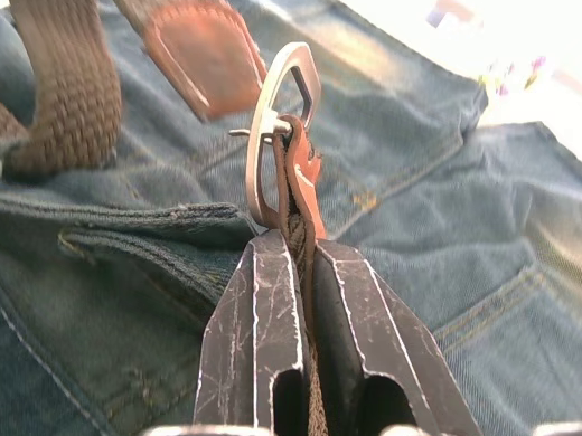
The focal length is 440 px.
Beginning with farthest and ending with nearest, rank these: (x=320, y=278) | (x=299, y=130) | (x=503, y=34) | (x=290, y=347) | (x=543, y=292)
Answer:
(x=503, y=34) > (x=543, y=292) > (x=299, y=130) > (x=320, y=278) > (x=290, y=347)

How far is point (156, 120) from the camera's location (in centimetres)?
21.5

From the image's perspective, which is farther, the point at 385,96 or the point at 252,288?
the point at 385,96

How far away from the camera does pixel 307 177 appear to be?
4.36 inches

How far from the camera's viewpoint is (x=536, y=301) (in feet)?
0.78

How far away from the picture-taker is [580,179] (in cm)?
38.7

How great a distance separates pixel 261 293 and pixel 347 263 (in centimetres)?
1.8

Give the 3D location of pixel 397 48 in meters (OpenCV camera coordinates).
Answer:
(0.108, -0.171, 0.446)

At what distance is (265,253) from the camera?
0.264ft

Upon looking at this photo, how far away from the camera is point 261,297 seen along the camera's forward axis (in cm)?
6.9

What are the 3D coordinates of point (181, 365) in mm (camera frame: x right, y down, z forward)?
(-35, 47, 139)

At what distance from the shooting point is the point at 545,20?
0.39m

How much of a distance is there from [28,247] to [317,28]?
1.091 feet

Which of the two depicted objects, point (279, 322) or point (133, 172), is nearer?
point (279, 322)

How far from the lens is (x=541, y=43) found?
0.40m

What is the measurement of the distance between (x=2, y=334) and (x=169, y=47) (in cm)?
9.7

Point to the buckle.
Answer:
(256, 144)

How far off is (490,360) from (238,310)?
0.17m
